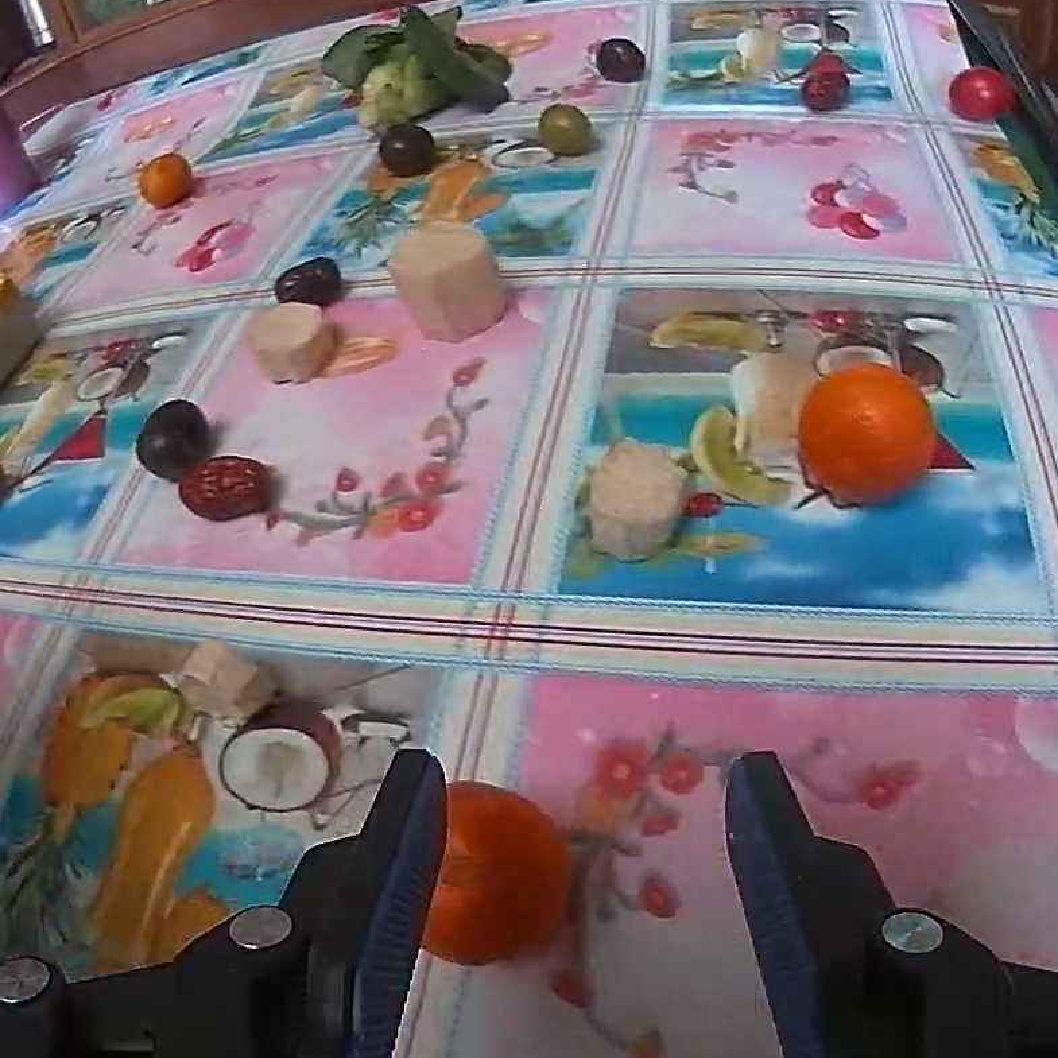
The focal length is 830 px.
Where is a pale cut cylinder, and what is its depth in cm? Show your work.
Location: (448, 278)
Edges: (402, 303), (495, 257)
Apparent size = √((495 - 402)² + (303 - 257)²) = 104 px
True size ≈ 3.4 cm
Distance from the camera = focal length · true size / apparent size = 830 · 3.4 / 104 = 27.1 cm
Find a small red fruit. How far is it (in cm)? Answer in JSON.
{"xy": [983, 90], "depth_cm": 32.4}
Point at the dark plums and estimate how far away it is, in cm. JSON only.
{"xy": [174, 437], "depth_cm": 24.1}
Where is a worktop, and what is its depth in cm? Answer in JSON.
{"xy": [852, 224], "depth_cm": 28.7}
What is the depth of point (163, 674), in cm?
20.6
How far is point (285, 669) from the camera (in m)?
0.20
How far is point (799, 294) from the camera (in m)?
0.26
